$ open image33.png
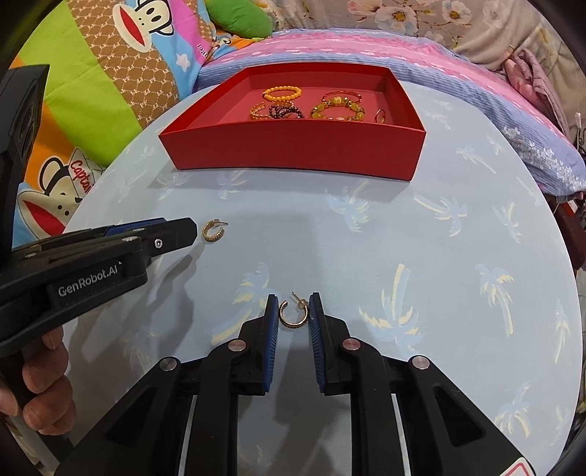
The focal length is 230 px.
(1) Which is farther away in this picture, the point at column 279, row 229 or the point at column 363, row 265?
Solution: the point at column 279, row 229
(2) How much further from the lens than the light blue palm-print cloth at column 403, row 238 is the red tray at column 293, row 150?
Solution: around 29 millimeters
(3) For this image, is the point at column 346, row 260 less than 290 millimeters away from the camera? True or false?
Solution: true
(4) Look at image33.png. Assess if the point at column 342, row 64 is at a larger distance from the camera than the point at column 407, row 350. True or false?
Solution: true
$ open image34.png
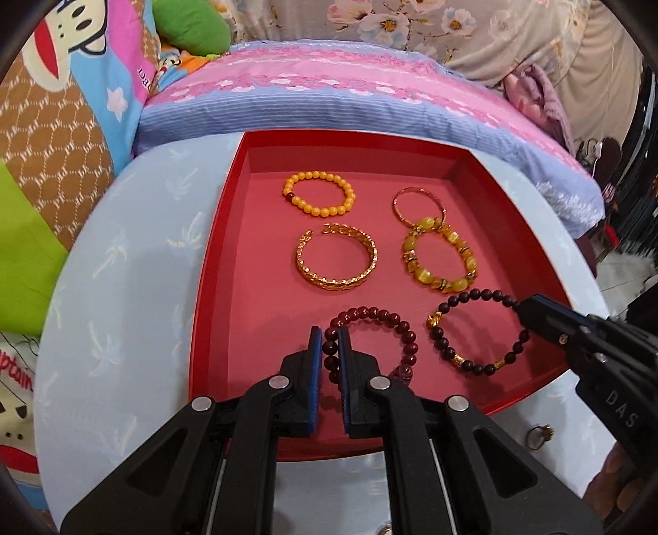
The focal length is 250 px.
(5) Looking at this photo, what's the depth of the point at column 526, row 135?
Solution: around 450 millimeters
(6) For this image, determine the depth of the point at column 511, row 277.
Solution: around 187 millimeters
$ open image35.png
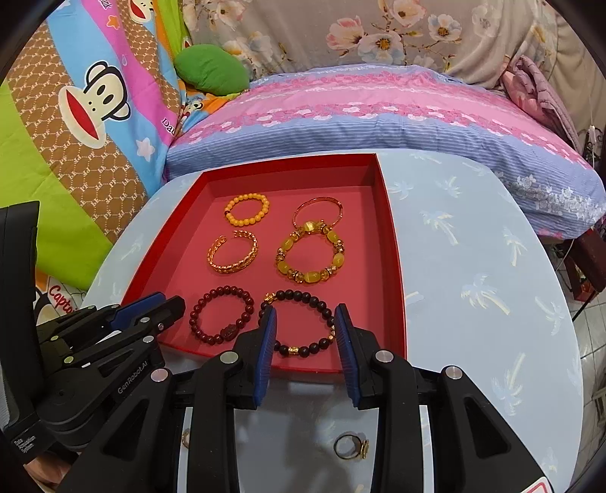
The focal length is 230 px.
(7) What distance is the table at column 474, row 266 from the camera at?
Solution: around 187 millimeters
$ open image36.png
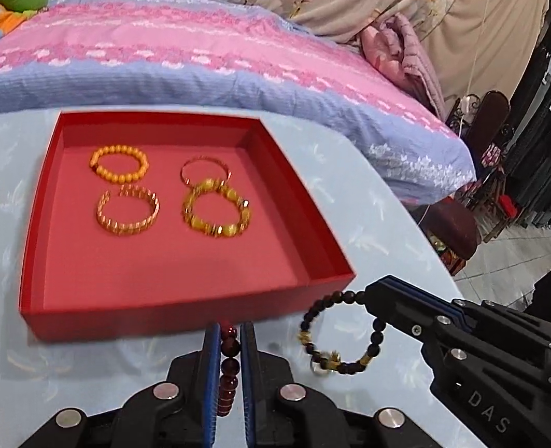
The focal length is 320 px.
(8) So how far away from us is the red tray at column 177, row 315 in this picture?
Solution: around 191 millimeters
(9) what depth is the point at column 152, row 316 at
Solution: around 183 millimeters
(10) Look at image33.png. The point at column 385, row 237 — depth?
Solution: around 146 millimeters
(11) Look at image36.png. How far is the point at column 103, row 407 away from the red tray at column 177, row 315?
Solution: around 82 millimeters
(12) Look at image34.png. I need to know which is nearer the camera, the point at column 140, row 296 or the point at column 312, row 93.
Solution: the point at column 140, row 296
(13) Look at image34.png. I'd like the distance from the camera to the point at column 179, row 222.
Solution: around 197 millimeters
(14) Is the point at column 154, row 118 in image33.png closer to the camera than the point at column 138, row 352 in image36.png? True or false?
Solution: false
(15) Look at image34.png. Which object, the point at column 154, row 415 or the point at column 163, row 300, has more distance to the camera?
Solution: the point at column 163, row 300
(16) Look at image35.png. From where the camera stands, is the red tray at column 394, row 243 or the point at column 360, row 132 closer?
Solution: the red tray at column 394, row 243
